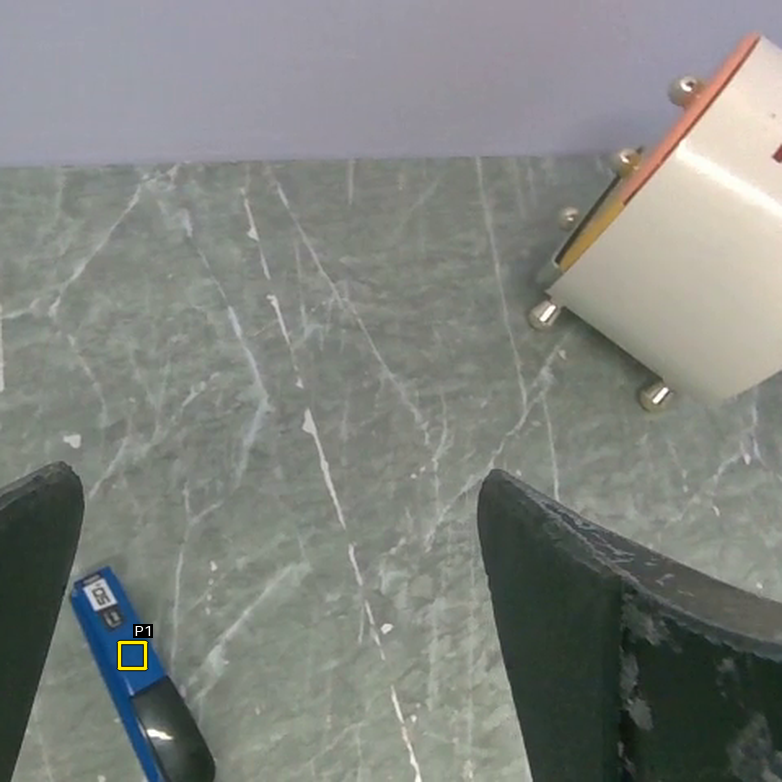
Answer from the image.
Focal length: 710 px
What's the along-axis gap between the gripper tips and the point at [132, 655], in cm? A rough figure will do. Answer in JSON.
{"estimate_cm": 6}
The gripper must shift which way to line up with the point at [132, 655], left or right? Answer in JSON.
{"estimate": "left"}
